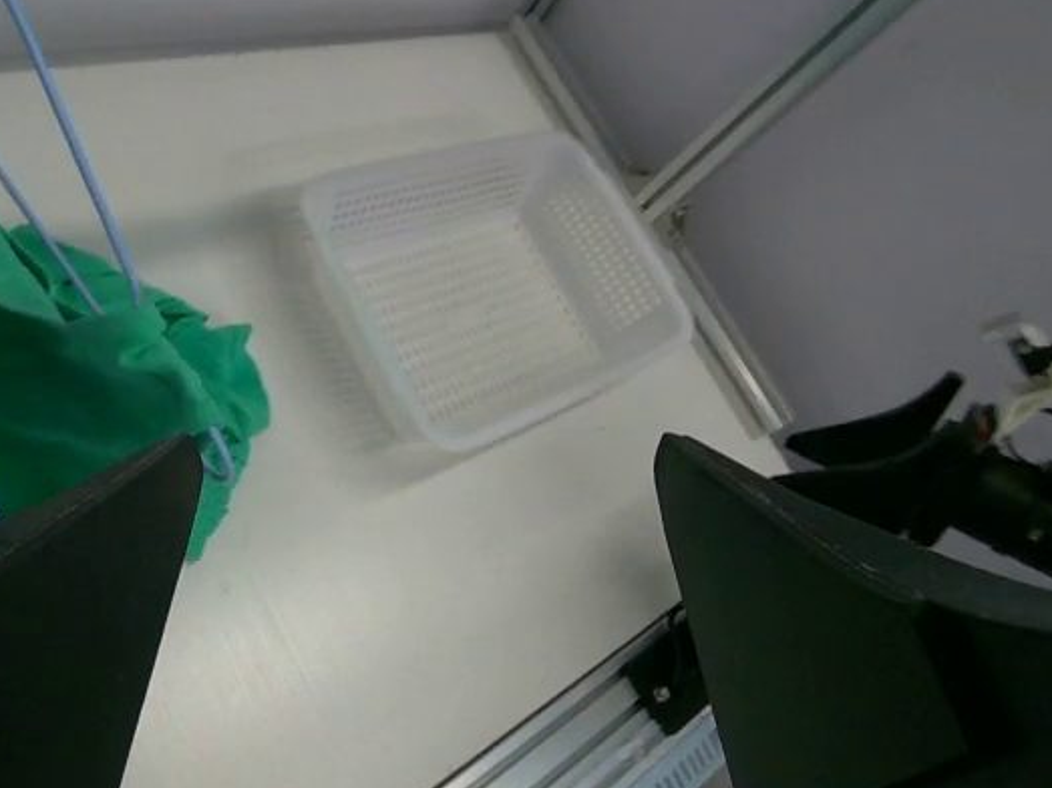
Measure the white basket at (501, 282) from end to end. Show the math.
True span ≈ 26.8 cm
Edges: (434, 154), (565, 407)
Span in the image = √((565 - 434)² + (407 - 154)²) = 285 px
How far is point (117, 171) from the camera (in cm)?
71.1
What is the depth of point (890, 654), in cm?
7.3
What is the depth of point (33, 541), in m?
0.09
